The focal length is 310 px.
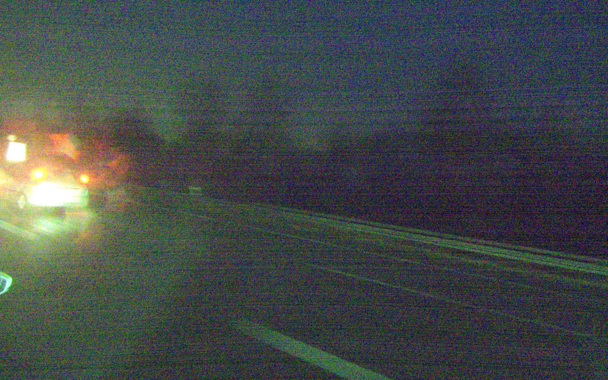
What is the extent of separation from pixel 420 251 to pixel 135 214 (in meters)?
11.3

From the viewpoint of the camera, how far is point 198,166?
2914 cm

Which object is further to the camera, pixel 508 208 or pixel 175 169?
pixel 175 169

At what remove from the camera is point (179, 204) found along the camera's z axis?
66.9 feet

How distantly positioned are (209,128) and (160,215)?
20404 millimetres

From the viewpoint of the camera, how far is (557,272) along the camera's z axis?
1128 cm

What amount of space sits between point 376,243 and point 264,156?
17846 mm

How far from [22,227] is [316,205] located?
53.0ft

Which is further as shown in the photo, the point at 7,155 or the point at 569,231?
the point at 7,155

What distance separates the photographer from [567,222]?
1518 cm

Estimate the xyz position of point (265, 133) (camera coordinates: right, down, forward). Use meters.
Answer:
(-3.63, -5.74, 28.47)

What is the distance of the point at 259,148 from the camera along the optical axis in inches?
1100

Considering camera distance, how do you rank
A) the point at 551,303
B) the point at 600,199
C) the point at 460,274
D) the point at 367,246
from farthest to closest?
the point at 600,199 > the point at 367,246 > the point at 460,274 > the point at 551,303

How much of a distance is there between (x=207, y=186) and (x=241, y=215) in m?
10.6

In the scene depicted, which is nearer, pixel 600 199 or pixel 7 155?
pixel 600 199

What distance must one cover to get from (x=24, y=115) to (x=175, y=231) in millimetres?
41998

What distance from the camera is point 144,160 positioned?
3773 cm

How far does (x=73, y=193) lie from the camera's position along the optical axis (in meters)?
8.76

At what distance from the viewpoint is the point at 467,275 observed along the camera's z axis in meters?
8.94

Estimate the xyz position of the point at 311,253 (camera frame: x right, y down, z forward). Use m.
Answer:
(0.16, 1.53, 9.03)

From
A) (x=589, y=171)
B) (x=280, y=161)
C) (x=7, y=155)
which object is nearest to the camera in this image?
(x=589, y=171)

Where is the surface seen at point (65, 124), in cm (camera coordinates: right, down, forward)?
(-2988, -884, 3884)

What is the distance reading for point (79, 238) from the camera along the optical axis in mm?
6799
